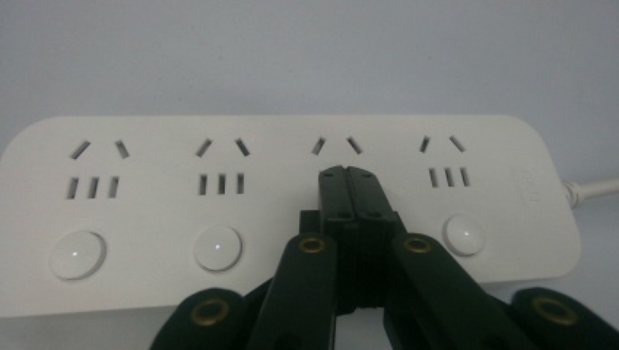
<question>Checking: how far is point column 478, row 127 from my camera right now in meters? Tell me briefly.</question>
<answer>Roughly 0.127 m from the viewpoint.</answer>
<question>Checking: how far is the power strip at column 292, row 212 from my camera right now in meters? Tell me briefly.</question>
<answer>Roughly 0.107 m from the viewpoint.</answer>
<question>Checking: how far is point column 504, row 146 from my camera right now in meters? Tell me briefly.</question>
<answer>Roughly 0.125 m from the viewpoint.</answer>
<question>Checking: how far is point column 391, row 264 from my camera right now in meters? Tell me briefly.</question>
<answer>Roughly 0.071 m from the viewpoint.</answer>
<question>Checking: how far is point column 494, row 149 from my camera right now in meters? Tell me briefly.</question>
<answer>Roughly 0.124 m from the viewpoint.</answer>
